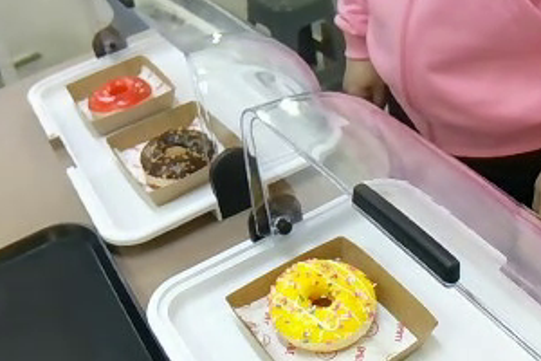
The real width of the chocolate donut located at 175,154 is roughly 8.6 centimetres.
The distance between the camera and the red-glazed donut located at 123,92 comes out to 84.1 centimetres.
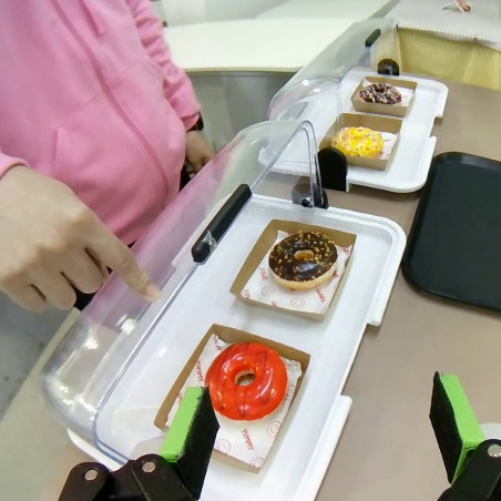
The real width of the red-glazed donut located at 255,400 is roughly 9.0 centimetres.
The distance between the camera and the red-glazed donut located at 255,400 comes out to 40.4 centimetres.
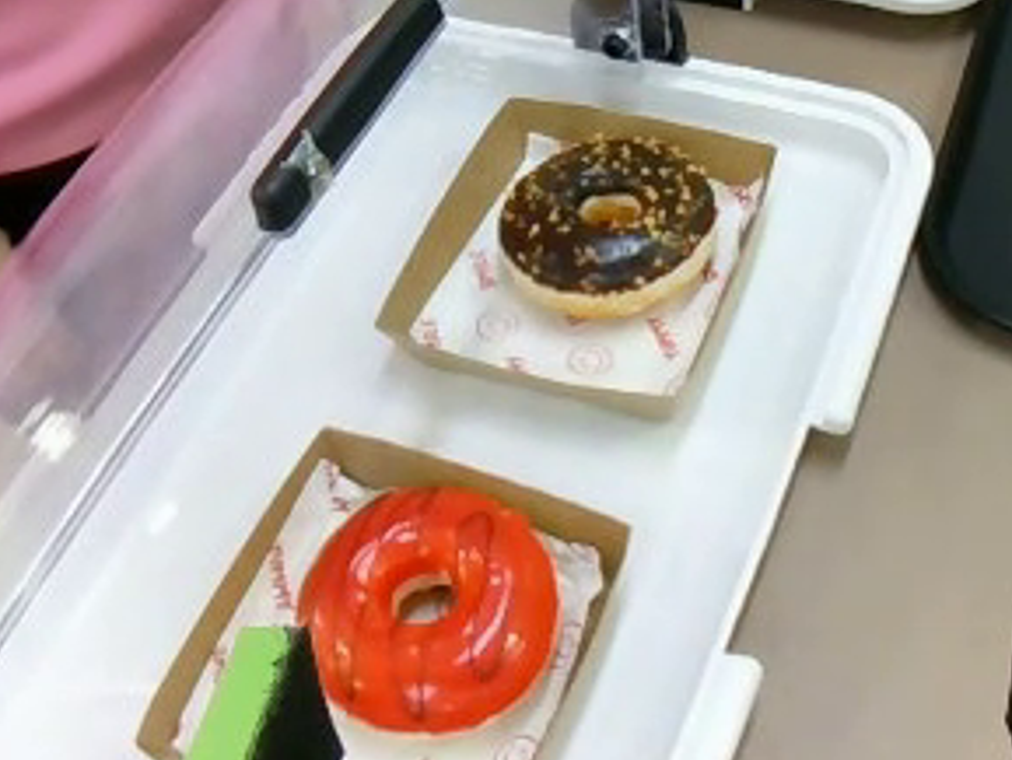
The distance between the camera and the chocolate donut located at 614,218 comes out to 53.5 centimetres.
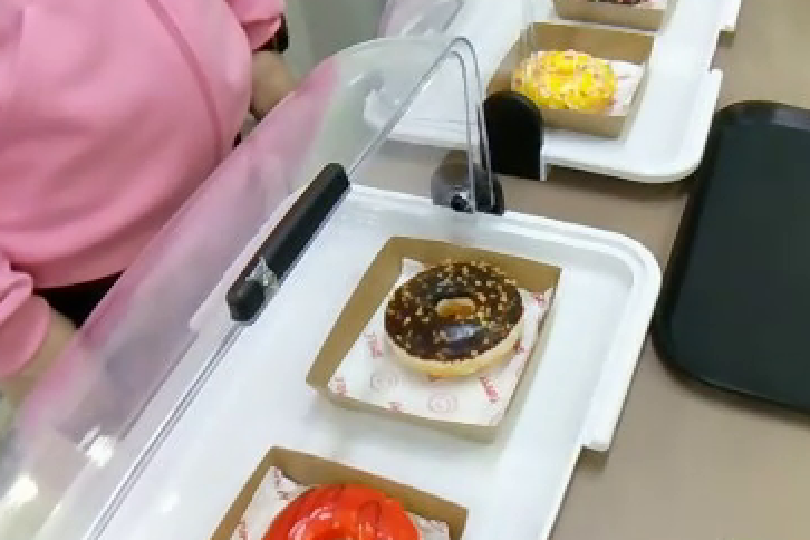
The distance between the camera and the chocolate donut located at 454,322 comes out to 53.0 centimetres.
